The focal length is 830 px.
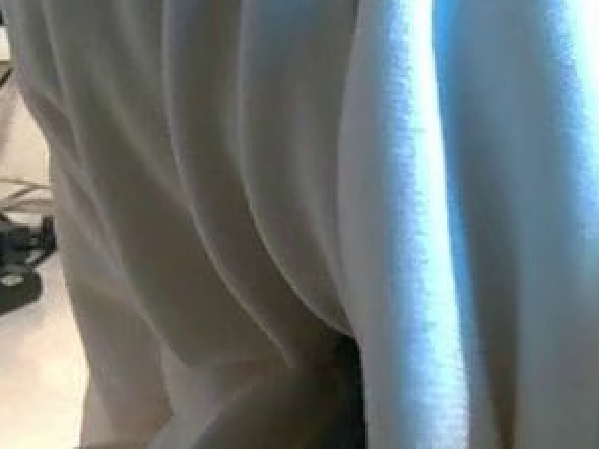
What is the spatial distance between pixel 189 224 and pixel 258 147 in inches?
1.02

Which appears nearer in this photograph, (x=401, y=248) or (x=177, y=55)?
(x=401, y=248)

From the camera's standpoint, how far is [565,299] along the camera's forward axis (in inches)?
2.41

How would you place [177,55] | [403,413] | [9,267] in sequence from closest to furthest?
[403,413] → [177,55] → [9,267]

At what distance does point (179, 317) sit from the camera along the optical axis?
10.9cm

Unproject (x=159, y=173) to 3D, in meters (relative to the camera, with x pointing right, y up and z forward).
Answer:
(-0.016, 0.006, 0.098)

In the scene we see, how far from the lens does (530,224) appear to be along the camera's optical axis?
63 mm

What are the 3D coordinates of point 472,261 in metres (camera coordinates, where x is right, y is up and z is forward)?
(0.014, -0.003, 0.064)

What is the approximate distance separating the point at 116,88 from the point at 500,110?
4.8 centimetres

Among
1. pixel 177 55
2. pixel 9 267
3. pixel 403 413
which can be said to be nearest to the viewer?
pixel 403 413

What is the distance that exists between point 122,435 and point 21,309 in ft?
2.039

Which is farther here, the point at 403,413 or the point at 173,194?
the point at 173,194

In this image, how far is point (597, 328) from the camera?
6.1cm

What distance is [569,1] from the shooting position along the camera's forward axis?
6.5 centimetres

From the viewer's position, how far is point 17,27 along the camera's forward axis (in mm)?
110

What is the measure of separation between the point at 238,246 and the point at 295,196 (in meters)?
0.015

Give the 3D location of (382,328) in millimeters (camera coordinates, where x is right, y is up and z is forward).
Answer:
(6, -8, 61)

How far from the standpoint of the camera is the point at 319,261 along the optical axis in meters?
0.077

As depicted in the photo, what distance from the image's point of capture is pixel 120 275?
11.8 centimetres

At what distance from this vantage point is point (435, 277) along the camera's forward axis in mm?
61
